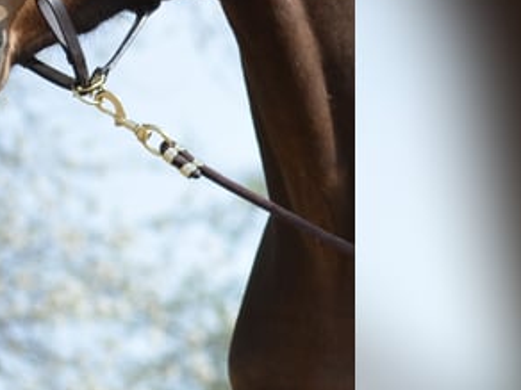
Query: Determine whether the lead rope at (195, 166) is wider than 0.033m.
A) No
B) Yes
Result: A
Query: Estimate the distance from the camera to the lead rope at (195, 166).
A) 5.5m
B) 2.6m
Result: B
